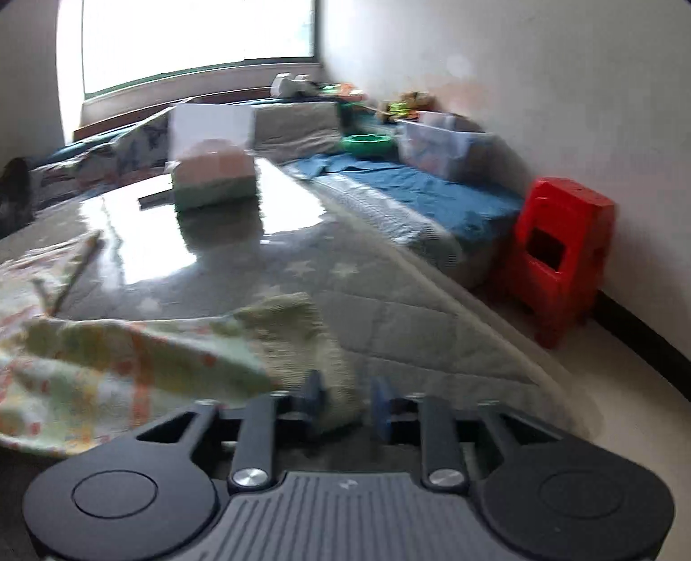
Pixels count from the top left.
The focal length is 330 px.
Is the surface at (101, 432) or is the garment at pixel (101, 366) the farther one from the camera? garment at pixel (101, 366)
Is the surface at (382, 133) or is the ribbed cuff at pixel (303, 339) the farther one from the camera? surface at (382, 133)
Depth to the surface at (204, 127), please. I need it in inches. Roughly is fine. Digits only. 15
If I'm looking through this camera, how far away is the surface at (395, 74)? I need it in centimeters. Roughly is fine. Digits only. 179
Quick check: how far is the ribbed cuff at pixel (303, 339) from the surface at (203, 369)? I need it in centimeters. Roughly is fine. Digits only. 6
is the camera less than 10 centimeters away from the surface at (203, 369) Nope
